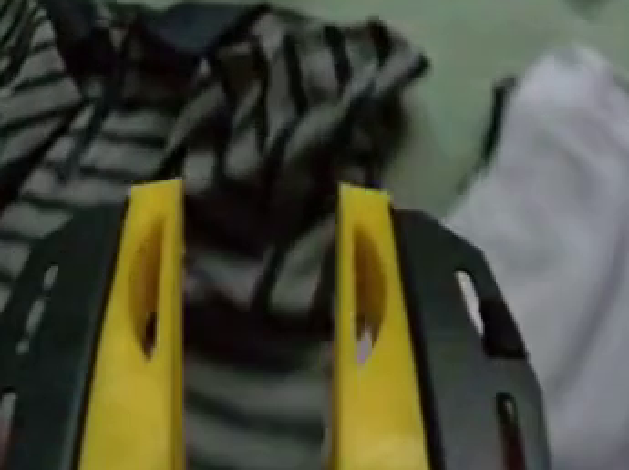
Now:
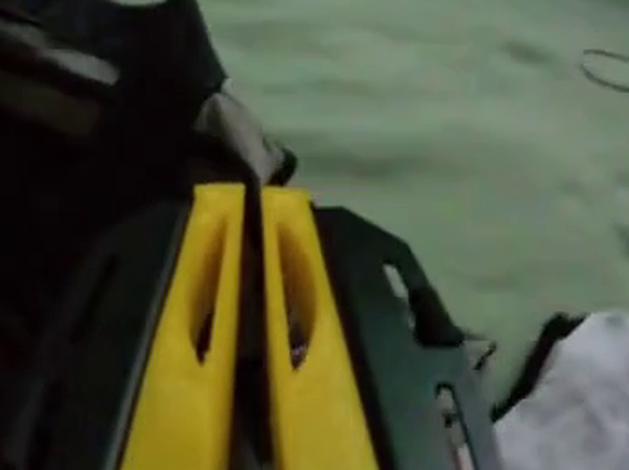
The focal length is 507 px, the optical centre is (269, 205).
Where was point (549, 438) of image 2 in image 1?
[529, 197]
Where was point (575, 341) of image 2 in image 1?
[530, 86]
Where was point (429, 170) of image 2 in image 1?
out of view
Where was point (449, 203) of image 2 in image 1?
[362, 6]
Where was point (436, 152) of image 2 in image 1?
out of view
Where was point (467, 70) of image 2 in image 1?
out of view
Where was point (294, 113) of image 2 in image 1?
out of view
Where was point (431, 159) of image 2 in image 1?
out of view
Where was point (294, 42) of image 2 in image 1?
out of view
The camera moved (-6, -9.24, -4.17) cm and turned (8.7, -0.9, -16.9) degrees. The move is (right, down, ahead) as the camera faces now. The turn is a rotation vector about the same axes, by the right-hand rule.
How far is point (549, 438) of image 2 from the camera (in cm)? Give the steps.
In image 1: (529, 197)
Lens distortion: too large to triangulate
Depth by eye ≈ 33.1 cm
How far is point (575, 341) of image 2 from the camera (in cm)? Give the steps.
In image 1: (530, 86)
Lens distortion: too large to triangulate
Depth by eye ≈ 38.4 cm
